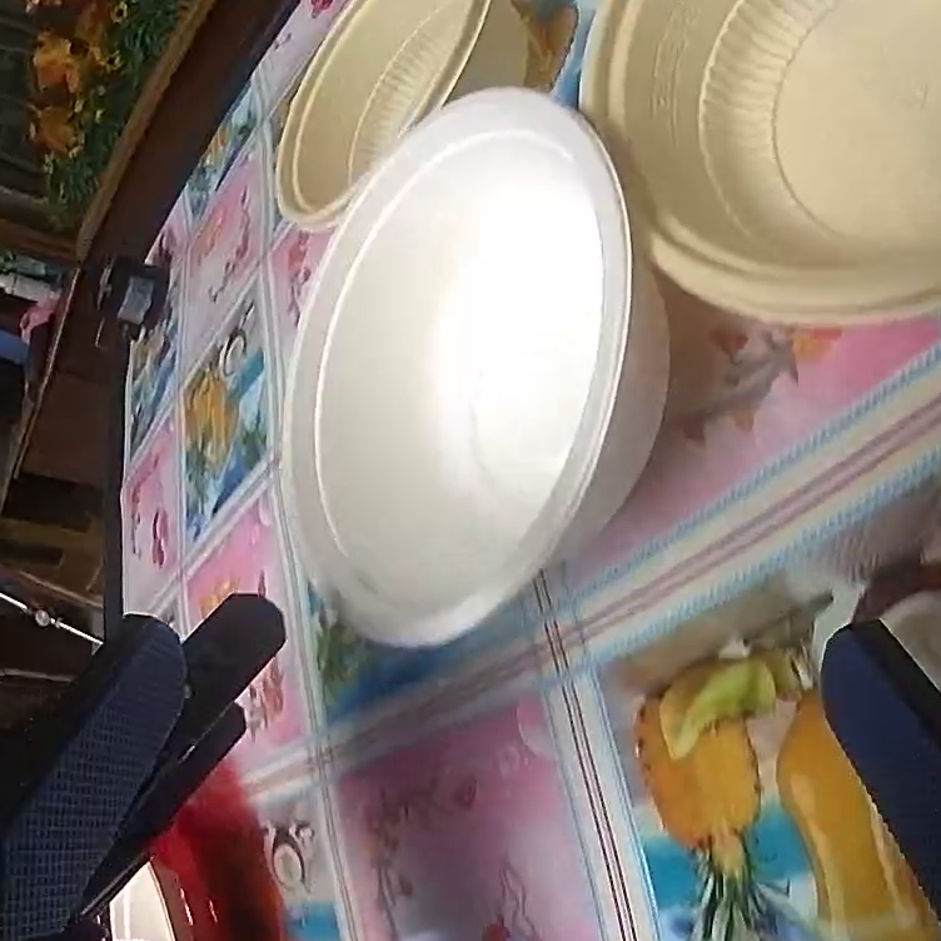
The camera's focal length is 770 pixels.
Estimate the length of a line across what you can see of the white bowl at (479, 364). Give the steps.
True size ≈ 13.8 cm
Edge pixels: (387, 643), (571, 109)
Size in pixels = √((571 - 387)² + (643 - 109)²) = 565 px
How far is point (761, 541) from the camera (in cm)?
17.0
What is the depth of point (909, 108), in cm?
16.1
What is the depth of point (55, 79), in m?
1.141
